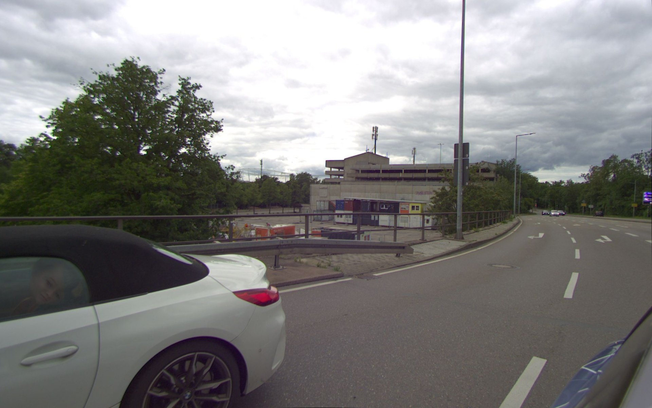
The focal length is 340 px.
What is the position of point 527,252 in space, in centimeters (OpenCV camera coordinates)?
(698, 169, 1142)

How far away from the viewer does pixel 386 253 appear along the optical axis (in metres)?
9.47

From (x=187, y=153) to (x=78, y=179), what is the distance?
5412 millimetres

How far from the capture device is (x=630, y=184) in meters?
79.4

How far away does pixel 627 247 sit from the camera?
1286cm

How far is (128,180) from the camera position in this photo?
13660mm

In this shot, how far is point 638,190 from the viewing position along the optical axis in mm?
78076

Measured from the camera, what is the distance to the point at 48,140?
16.0m

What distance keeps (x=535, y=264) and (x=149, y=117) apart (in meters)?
17.1

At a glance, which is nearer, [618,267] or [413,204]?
[618,267]

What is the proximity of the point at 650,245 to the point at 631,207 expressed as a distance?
86.5 metres

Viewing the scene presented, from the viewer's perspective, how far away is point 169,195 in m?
15.1

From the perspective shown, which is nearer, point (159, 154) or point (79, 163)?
point (79, 163)

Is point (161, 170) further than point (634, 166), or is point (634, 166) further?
point (634, 166)

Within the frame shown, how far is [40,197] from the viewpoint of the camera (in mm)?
18908

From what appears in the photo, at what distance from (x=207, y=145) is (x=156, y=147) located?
2582mm

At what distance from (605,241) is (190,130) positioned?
21031 millimetres

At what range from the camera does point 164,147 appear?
17.3 m

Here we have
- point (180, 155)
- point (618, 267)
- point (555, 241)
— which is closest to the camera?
point (618, 267)

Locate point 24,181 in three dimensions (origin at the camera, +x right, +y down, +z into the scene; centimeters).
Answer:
(-1814, -111, 2058)

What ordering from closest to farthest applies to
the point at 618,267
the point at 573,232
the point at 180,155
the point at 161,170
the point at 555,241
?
the point at 618,267 → the point at 555,241 → the point at 161,170 → the point at 180,155 → the point at 573,232

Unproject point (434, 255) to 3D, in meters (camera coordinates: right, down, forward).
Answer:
(3.34, 1.58, 9.94)

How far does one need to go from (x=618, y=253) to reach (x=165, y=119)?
63.6ft
